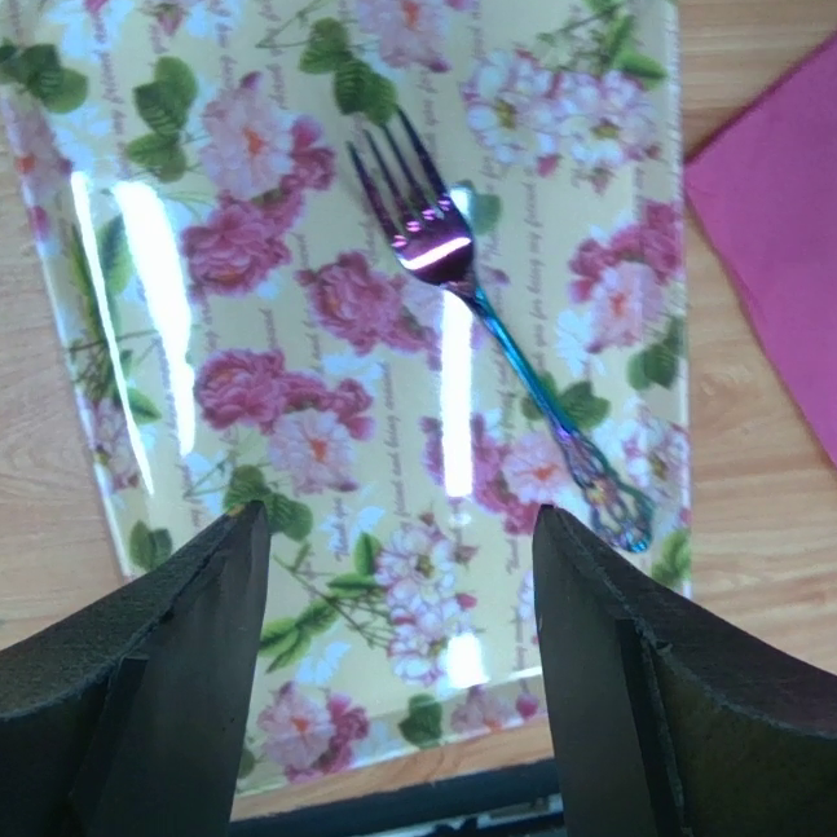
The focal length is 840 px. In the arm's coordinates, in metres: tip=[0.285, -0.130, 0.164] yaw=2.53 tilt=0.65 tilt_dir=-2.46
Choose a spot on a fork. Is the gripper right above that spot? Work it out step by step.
Fork: pixel (479, 313)
Spot straight below the gripper: (314, 361)
Gap right in the image ≈ 0.060 m
Gap up in the image ≈ 0.016 m
Image right, in the arm's axes = (cos(yaw), sin(yaw)) = (cos(2.53), sin(2.53)) = (-0.819, 0.574)
Image up, in the arm's axes = (-sin(yaw), cos(yaw)) = (-0.574, -0.819)
Move = gap right · image right + gap up · image up = 0.060 · (-0.819, 0.574) + 0.016 · (-0.574, -0.819) = (-0.058, 0.021) m
Target = tip + move = (0.285, -0.130) + (-0.058, 0.021) = (0.227, -0.109) m
Distance to move = √((-0.058)² + 0.021²) = 0.062 m
Lined up (within 0.02 m)? 0.062 ≥ 0.02, so no
